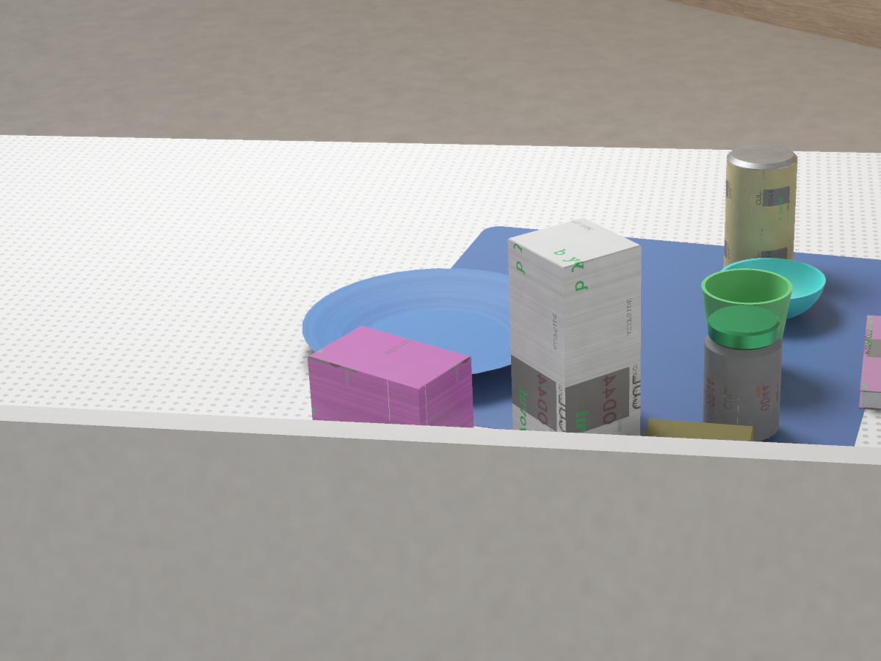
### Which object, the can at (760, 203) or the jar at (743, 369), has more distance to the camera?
The can

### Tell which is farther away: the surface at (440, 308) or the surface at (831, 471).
The surface at (440, 308)

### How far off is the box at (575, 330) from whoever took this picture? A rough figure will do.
1.3 meters

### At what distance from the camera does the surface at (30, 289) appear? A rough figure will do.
1.8 meters

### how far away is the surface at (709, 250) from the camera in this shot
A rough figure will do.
1.8 meters

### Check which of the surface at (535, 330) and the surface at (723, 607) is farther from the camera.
The surface at (535, 330)

